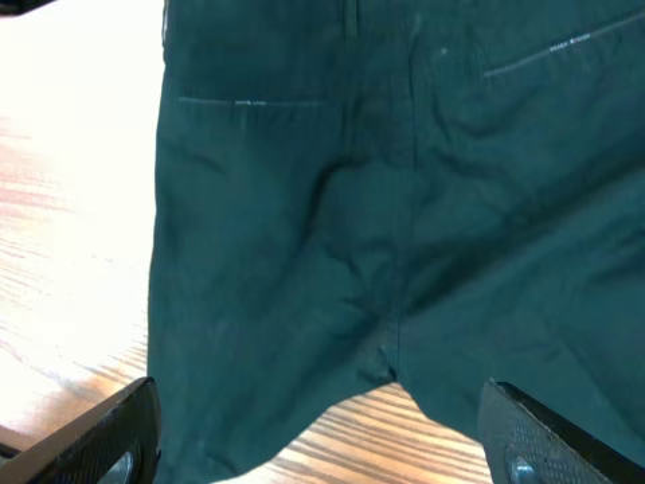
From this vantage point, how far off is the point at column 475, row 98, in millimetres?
309 millimetres.
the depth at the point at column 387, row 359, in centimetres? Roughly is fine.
32 centimetres.
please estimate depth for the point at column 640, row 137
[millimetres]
283 millimetres.
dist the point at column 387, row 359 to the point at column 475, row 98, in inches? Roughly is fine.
8 inches.
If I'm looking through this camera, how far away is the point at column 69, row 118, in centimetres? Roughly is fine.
42 centimetres.
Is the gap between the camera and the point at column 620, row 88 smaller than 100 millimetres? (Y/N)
N.
